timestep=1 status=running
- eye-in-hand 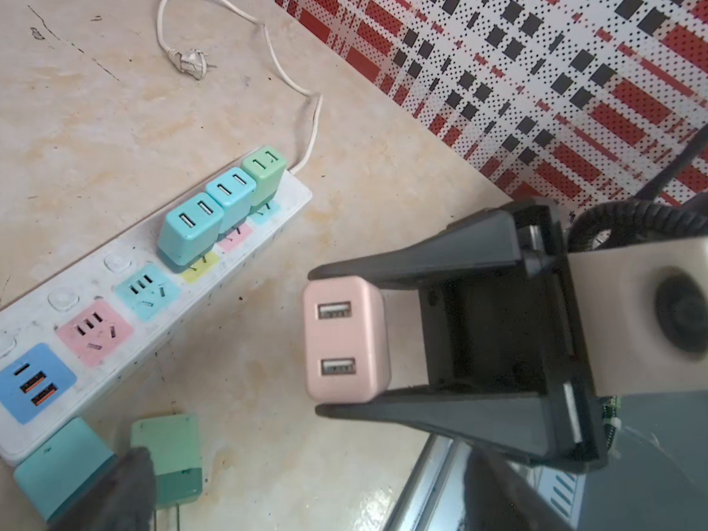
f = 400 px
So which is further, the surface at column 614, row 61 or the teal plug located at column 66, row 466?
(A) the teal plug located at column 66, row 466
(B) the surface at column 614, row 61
B

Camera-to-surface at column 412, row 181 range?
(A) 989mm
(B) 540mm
B

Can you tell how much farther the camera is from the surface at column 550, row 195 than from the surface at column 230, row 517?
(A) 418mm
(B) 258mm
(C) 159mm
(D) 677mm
A

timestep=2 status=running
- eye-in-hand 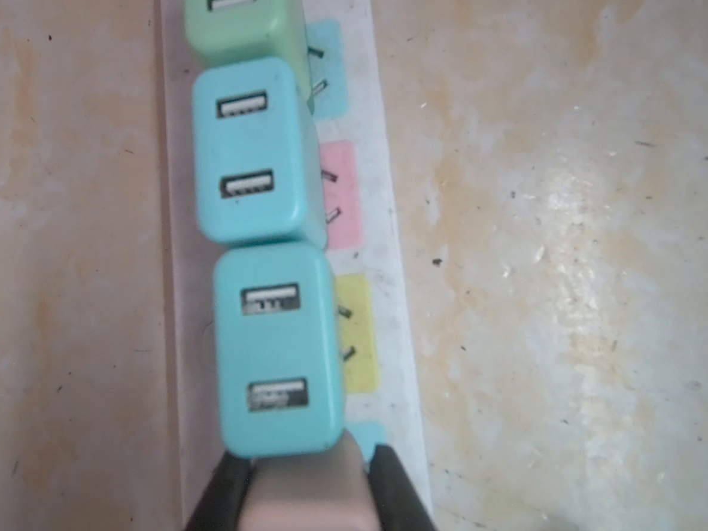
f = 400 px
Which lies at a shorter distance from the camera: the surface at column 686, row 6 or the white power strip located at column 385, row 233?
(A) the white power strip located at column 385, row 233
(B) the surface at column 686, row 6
A

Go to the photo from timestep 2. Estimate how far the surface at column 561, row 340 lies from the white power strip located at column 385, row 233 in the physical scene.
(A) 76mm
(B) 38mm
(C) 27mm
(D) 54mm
A

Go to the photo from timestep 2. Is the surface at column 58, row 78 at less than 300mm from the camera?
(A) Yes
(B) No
A

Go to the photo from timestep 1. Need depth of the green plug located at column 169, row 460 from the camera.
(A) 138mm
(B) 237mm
B

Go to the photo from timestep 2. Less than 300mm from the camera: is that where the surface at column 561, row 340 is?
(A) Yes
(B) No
A

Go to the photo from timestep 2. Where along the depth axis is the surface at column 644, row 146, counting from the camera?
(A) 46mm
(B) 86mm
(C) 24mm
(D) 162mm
D

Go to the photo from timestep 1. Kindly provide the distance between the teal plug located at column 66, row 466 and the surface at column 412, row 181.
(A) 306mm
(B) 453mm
B

